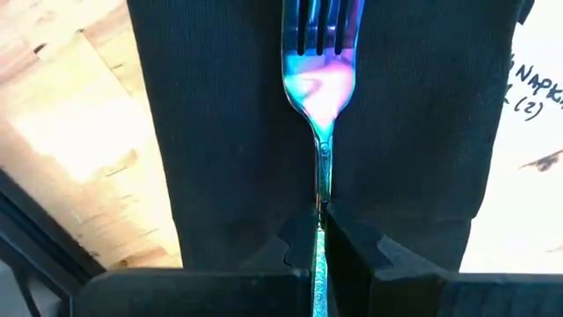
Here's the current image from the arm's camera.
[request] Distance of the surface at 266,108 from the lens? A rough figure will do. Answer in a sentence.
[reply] I'd say 11 cm.
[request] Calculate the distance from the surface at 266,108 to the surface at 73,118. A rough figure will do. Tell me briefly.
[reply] Approximately 8 cm.
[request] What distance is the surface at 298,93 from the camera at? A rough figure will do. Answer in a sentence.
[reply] The surface at 298,93 sits about 10 cm away.
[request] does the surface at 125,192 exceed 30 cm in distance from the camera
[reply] no
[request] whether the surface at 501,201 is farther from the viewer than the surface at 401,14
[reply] yes
